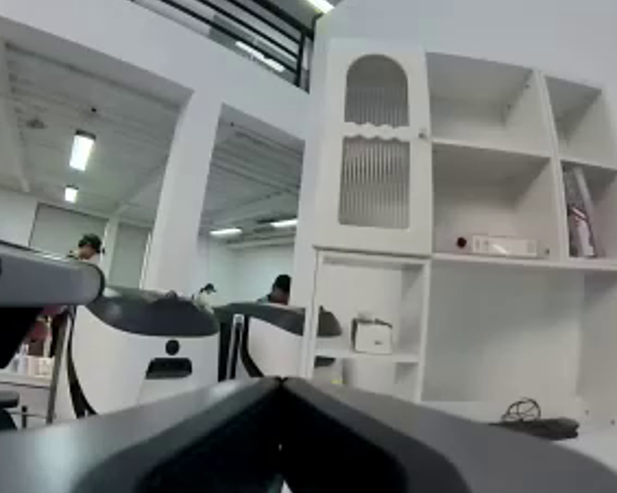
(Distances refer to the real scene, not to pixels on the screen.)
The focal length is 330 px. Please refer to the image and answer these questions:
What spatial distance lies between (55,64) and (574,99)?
3.258 meters

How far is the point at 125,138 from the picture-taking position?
10.287 ft

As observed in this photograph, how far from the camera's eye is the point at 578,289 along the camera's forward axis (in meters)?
1.043

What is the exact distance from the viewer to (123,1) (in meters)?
1.581

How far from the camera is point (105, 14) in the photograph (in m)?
1.524

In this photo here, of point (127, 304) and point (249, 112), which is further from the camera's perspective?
point (249, 112)

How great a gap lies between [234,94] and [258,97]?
20.0 cm

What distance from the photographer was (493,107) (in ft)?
3.626

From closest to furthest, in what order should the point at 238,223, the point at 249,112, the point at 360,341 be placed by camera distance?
the point at 360,341 → the point at 249,112 → the point at 238,223

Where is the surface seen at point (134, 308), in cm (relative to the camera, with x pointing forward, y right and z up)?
(99.5, -57.1, -21.3)

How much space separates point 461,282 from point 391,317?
1.508 ft

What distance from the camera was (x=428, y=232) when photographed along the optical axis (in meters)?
0.808

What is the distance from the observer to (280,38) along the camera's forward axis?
2.798 metres

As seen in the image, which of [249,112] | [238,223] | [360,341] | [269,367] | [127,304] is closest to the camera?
[360,341]

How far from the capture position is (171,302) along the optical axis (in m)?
1.101

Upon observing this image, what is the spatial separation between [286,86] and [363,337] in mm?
2217

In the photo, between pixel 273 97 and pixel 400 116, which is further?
pixel 273 97

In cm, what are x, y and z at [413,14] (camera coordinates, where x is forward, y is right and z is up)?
(182.5, 71.3, 150.3)

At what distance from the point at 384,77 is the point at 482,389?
3.921 ft

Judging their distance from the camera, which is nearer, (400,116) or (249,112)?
(400,116)

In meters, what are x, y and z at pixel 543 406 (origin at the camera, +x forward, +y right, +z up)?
(0.980, 0.825, -0.568)

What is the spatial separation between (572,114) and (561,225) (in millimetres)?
564

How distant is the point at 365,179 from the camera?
0.842 meters
